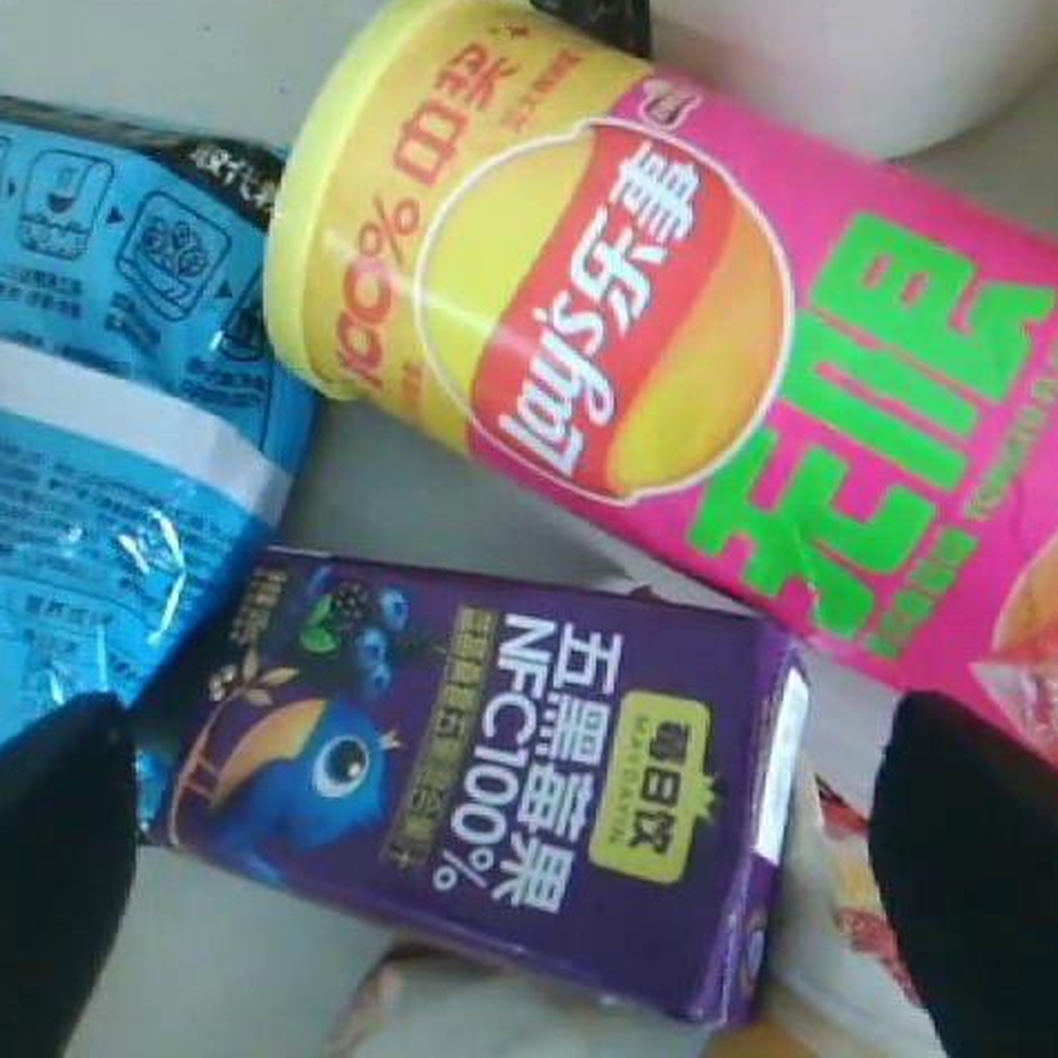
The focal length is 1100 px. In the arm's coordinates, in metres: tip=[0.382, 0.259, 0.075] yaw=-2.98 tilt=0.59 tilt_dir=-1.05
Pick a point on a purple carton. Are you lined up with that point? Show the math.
Purple carton: at (476, 802)
Where the gripper would land: (549, 754)
Offset right in the picture ≈ -0.010 m
Offset up in the picture ≈ -0.006 m
Picture right, in the arm's axes = (cos(yaw), sin(yaw)) = (cos(-2.98), sin(-2.98)) = (-0.987, -0.161)
Picture up, in the arm's axes = (-sin(yaw), cos(yaw)) = (0.161, -0.987)
Move = offset right * picture right + offset up * picture up = -0.010 * (-0.987, -0.161) + (-0.006) * (0.161, -0.987) = (0.009, 0.008) m
Goal = tip + move = (0.382, 0.259) + (0.009, 0.008) = (0.391, 0.267) m
Length of the move = sqrt(0.009^2 + 0.008^2) = 0.012 m
Lined up (within 0.02 m)? 0.012 < 0.02, so yes
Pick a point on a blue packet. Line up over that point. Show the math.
Blue packet: at (52, 414)
Where the gripper would land: (549, 754)
Offset right in the picture ≈ -0.079 m
Offset up in the picture ≈ 0.049 m
Picture right, in the arm's axes = (cos(yaw), sin(yaw)) = (cos(-2.98), sin(-2.98)) = (-0.987, -0.161)
Picture up, in the arm's axes = (-sin(yaw), cos(yaw)) = (0.161, -0.987)
Move = offset right * picture right + offset up * picture up = -0.079 * (-0.987, -0.161) + 0.049 * (0.161, -0.987) = (0.086, -0.036) m
Goal = tip + move = (0.382, 0.259) + (0.086, -0.036) = (0.468, 0.223) m
Length of the move = sqrt(0.086^2 + (-0.036)^2) = 0.093 m
Already lined up (within 0.02 m)? 0.093 >= 0.02, so no
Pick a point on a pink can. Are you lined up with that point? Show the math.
Pink can: at (809, 414)
Where the gripper would land: (549, 754)
Offset right in the picture ≈ 0.034 m
Offset up in the picture ≈ 0.041 m
Picture right, in the arm's axes = (cos(yaw), sin(yaw)) = (cos(-2.98), sin(-2.98)) = (-0.987, -0.161)
Picture up, in the arm's axes = (-sin(yaw), cos(yaw)) = (0.161, -0.987)
Move = offset right * picture right + offset up * picture up = 0.034 * (-0.987, -0.161) + 0.041 * (0.161, -0.987) = (-0.027, -0.046) m
Goal = tip + move = (0.382, 0.259) + (-0.027, -0.046) = (0.355, 0.213) m
Length of the move = sqrt((-0.027)^2 + (-0.046)^2) = 0.053 m
Lined up (within 0.02 m)? 0.053 >= 0.02, so no
